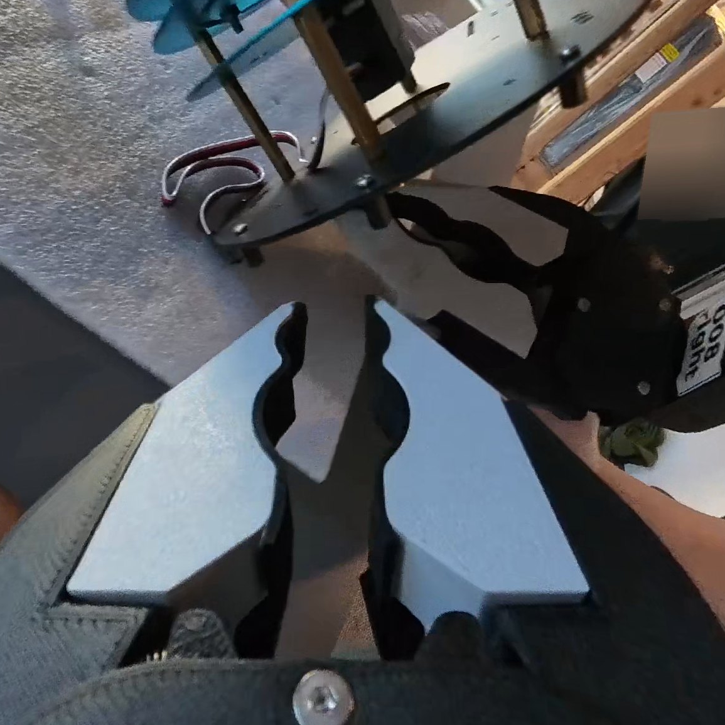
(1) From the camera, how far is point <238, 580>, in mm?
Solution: 70 mm.
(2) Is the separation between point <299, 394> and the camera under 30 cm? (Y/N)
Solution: Y.
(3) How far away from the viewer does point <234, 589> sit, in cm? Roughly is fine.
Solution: 7 cm.
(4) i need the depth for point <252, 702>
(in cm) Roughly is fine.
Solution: 5 cm.
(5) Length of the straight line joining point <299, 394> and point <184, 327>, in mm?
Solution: 48 mm.
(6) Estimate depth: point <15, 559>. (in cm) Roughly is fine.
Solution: 7 cm.
